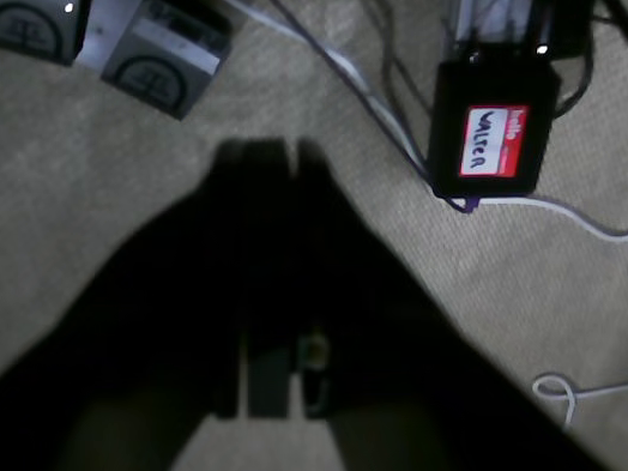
point x=614, y=227 depth estimate: 80.6 centimetres.
depth to point x=165, y=193: 72.2 centimetres.
depth at point x=411, y=100: 65.6 centimetres.
point x=577, y=77 depth (from camera): 67.9 centimetres.
depth at point x=333, y=98: 66.2 centimetres.
3D dist point x=26, y=53 to point x=491, y=24: 41.5 centimetres.
